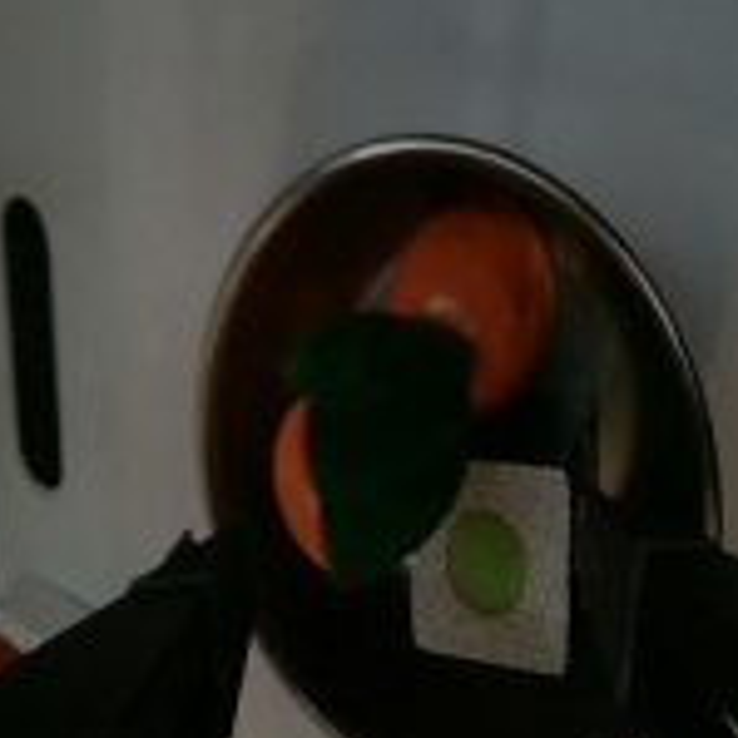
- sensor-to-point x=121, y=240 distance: 26.8 centimetres.
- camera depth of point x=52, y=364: 29.4 centimetres.
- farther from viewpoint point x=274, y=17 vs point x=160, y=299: Point x=160, y=299.
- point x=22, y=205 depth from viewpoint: 28.4 centimetres.
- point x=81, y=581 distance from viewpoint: 31.1 centimetres.
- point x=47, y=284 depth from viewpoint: 28.6 centimetres.
